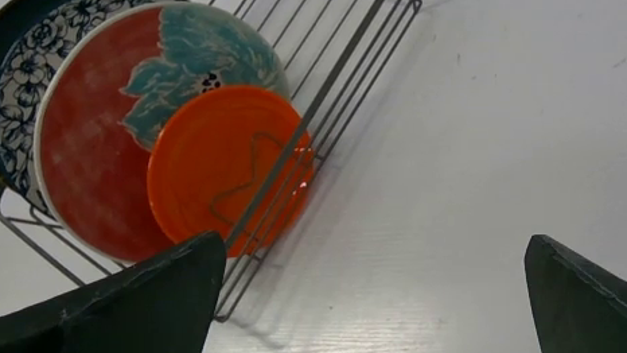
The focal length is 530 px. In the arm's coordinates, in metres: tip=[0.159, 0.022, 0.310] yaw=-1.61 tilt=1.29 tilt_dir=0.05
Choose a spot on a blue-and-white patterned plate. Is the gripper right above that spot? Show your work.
Blue-and-white patterned plate: pixel (35, 57)
Going straight down, the gripper lands at: (498, 346)
Error right in the picture ~ -0.295 m
Error up in the picture ~ 0.188 m
Picture right, in the arm's axes = (cos(yaw), sin(yaw)) = (cos(-1.61), sin(-1.61)) = (-0.039, -0.999)
Picture up, in the arm's axes = (-sin(yaw), cos(yaw)) = (0.999, -0.039)
Move = error right * picture right + error up * picture up = -0.295 * (-0.039, -0.999) + 0.188 * (0.999, -0.039) = (0.199, 0.287) m
New position = tip + move = (0.159, 0.022) + (0.199, 0.287) = (0.358, 0.309) m
Distance to move = sqrt(0.199**2 + 0.287**2) = 0.349 m
Lined up (within 0.02 m)? 0.349 >= 0.02, so no
